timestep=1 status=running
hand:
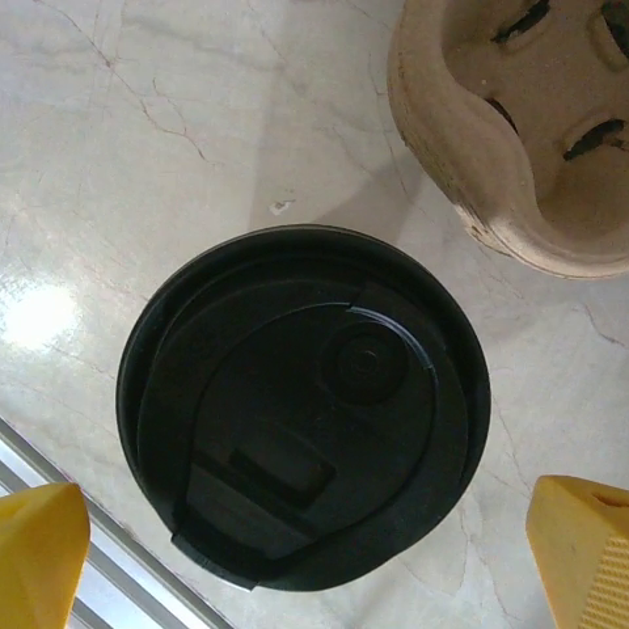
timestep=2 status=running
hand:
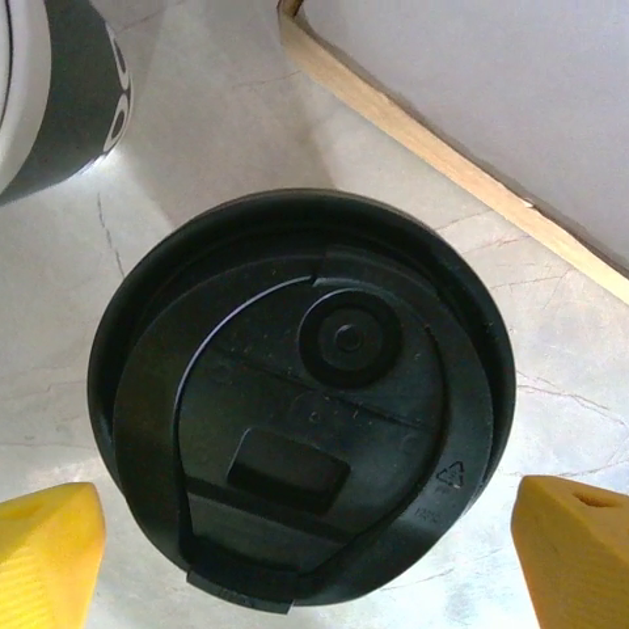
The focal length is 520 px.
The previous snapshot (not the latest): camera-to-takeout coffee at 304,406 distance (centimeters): 10.8
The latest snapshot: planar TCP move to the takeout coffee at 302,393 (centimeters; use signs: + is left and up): [0.1, 1.9]
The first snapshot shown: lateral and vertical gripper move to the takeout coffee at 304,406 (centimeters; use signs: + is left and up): [0.0, 0.8]
